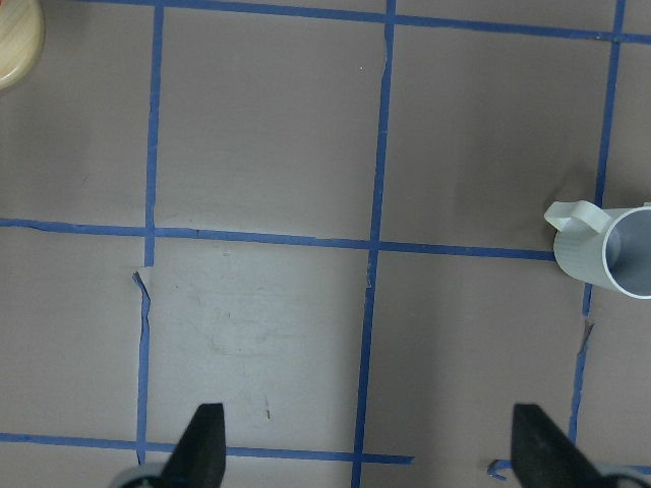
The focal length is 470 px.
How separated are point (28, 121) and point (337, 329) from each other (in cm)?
39.7

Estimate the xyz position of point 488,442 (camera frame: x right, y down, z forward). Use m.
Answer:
(0.181, 0.223, 0.533)

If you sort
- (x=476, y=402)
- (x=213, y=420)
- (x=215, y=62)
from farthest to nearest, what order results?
(x=476, y=402) > (x=215, y=62) > (x=213, y=420)

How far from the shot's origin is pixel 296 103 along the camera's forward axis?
19.76 inches

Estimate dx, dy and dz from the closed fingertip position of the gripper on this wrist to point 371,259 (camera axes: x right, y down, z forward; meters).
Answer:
(0.035, -0.042, 0.355)

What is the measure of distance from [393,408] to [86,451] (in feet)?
1.132

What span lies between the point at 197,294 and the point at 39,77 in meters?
0.282

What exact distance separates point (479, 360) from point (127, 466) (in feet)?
1.347

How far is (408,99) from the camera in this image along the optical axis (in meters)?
0.504

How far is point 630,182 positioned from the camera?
0.515m

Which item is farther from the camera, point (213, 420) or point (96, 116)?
point (96, 116)

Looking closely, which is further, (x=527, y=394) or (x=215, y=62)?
(x=527, y=394)

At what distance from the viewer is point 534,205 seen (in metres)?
0.515

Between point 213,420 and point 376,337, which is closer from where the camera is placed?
point 213,420

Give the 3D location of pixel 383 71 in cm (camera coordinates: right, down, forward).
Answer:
(5.9, -18.5, 50.1)

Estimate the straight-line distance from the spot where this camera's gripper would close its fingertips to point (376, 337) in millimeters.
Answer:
367

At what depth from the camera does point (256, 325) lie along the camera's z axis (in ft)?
1.701

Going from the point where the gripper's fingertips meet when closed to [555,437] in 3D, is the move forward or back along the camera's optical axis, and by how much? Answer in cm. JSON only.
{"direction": "back", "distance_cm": 3.8}

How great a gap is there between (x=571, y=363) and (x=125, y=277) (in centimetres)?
50.2

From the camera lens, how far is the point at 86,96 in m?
0.497

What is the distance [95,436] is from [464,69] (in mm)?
569

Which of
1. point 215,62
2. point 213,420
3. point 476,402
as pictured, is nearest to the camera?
point 213,420

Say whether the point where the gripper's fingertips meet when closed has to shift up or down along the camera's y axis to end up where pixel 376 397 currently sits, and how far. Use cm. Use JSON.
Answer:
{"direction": "down", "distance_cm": 11.1}

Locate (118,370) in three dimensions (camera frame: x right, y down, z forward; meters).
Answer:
(-0.231, 0.137, 0.519)

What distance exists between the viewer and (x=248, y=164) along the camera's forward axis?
1.659 feet

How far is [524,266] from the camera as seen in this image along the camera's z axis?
0.520 meters

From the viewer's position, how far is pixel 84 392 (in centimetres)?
52.0
